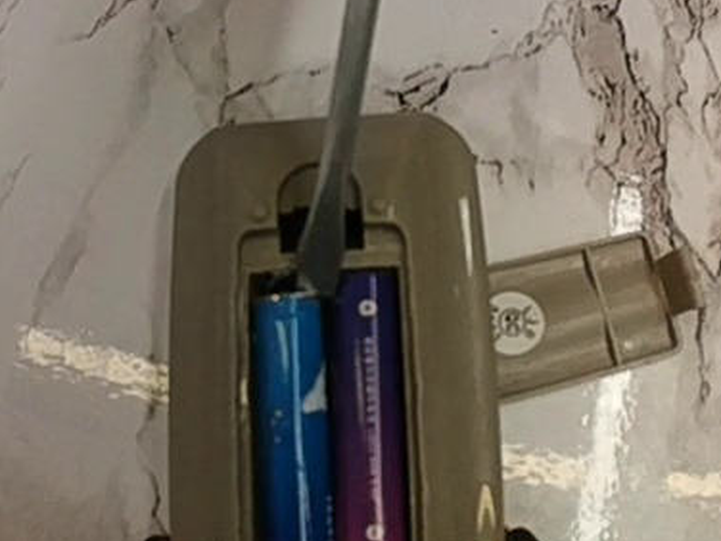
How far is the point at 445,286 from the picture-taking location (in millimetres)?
93

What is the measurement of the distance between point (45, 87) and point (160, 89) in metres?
0.027

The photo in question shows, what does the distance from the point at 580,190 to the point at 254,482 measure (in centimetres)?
7.9

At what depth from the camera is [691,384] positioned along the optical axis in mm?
108

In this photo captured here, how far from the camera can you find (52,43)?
12.8cm

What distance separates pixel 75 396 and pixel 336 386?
51 millimetres

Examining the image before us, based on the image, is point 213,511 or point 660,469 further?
point 660,469

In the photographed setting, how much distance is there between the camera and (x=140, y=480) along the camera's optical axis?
0.103 meters

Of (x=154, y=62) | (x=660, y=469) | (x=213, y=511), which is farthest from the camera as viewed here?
(x=154, y=62)

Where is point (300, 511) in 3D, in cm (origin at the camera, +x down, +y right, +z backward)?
(3.2, -0.8, -8.3)

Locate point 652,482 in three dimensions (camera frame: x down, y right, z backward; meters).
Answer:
(0.038, 0.052, -0.104)

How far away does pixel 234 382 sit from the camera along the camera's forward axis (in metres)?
0.089

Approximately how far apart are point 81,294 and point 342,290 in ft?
0.172

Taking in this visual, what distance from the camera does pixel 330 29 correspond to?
12.8cm

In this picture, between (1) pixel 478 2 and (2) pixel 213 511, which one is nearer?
(2) pixel 213 511

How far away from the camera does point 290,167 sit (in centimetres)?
9.9

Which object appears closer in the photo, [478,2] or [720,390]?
[720,390]

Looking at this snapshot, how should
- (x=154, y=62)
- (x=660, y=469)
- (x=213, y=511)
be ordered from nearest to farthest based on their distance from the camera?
(x=213, y=511)
(x=660, y=469)
(x=154, y=62)

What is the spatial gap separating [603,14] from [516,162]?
0.148ft

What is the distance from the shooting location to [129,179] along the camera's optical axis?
0.118 metres

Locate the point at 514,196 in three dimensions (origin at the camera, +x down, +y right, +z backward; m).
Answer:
(-0.014, 0.029, -0.118)

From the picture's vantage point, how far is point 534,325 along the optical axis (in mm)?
111
